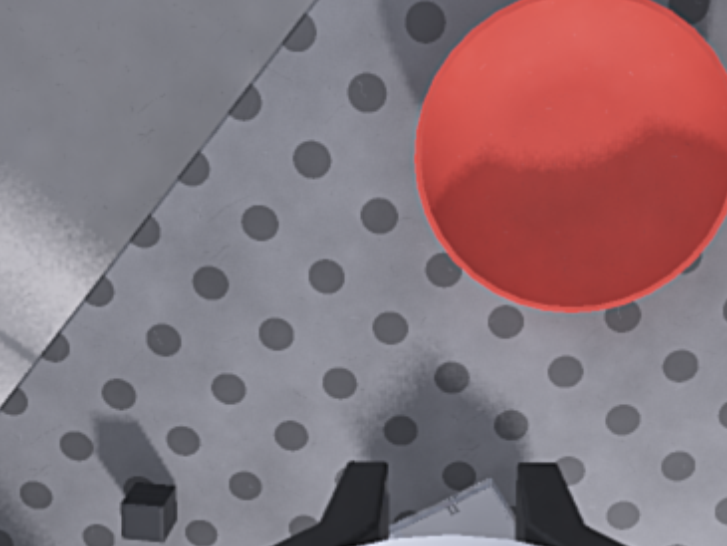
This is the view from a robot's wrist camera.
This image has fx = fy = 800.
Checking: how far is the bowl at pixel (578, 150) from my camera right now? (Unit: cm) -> 39.8 cm
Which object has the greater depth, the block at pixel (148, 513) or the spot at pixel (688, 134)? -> the block at pixel (148, 513)
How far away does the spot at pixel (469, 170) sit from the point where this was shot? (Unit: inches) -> 15.9 in
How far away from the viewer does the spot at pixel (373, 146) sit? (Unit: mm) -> 416 mm
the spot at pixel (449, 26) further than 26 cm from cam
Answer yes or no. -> yes
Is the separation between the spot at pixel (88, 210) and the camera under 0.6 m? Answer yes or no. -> no
